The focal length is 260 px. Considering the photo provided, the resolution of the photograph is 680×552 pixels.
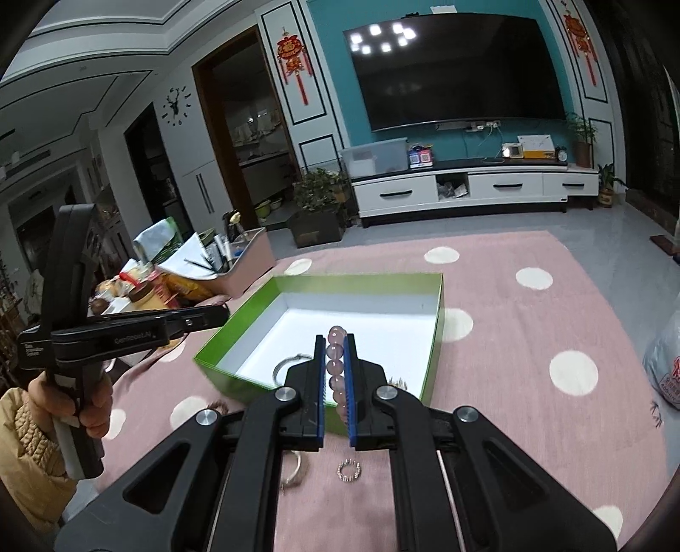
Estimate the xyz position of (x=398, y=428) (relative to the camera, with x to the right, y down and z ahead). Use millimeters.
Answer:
(17, 41, 60)

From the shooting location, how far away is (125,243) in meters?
2.96

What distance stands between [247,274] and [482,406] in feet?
1.77

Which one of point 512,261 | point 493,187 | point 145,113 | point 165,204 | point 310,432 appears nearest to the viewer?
point 310,432

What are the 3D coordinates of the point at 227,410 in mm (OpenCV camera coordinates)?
(-143, 178, 291)

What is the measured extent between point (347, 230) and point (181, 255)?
5.167ft

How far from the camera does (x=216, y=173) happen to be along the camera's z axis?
2453 mm

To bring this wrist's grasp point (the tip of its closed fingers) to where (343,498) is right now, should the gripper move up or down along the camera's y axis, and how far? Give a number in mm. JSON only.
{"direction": "down", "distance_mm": 163}

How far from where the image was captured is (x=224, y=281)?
54.3cm

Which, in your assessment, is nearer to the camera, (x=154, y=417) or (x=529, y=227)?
(x=154, y=417)

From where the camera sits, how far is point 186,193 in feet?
8.90

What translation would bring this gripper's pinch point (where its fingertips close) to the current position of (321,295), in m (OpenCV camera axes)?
(-0.025, -0.005, 0.287)

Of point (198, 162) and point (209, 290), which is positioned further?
point (198, 162)

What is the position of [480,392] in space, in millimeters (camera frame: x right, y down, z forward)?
(155, 125, 229)

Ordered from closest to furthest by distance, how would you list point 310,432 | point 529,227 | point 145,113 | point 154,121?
1. point 310,432
2. point 529,227
3. point 145,113
4. point 154,121

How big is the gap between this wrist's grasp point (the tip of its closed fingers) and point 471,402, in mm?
193

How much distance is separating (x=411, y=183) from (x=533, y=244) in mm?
1396

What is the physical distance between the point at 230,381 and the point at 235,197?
8.943ft

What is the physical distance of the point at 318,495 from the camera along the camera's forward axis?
0.18 m

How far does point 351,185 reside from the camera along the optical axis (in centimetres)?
184.4

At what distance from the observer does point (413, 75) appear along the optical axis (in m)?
1.47

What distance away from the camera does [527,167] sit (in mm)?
1345

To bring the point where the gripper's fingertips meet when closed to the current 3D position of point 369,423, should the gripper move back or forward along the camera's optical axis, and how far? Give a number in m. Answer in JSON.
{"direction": "back", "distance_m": 0.062}

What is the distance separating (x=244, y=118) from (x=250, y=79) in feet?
2.41

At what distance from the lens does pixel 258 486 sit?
0.04 metres

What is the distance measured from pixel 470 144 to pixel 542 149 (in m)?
0.65

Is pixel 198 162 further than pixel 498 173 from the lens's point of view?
Yes
